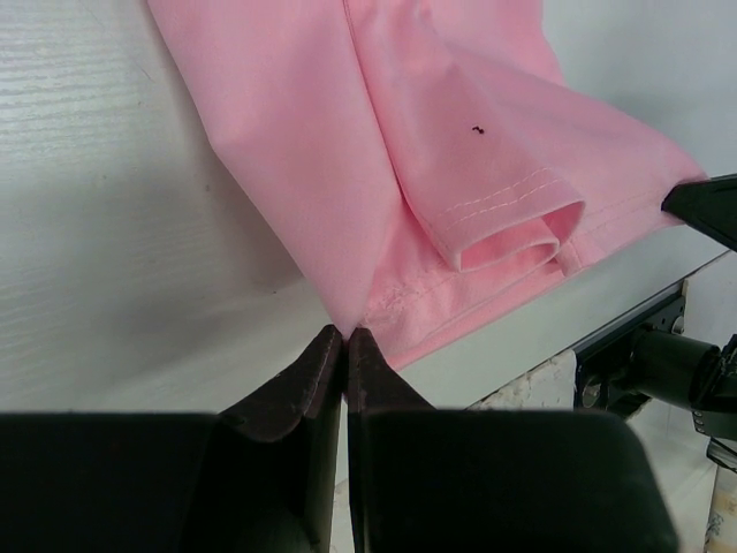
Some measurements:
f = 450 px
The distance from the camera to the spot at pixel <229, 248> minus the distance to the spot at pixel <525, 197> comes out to four centimetres.
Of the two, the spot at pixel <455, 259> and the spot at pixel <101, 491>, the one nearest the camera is the spot at pixel <101, 491>.
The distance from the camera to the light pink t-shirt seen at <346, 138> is seventeen centimetres.
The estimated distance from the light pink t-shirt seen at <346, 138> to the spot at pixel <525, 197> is seven centimetres.
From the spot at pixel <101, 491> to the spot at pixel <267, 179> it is fourteen centimetres.
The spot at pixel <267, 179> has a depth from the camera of sixteen centimetres.
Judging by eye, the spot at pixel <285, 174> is sixteen centimetres from the camera.
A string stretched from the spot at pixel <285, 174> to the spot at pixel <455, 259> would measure seven centimetres.
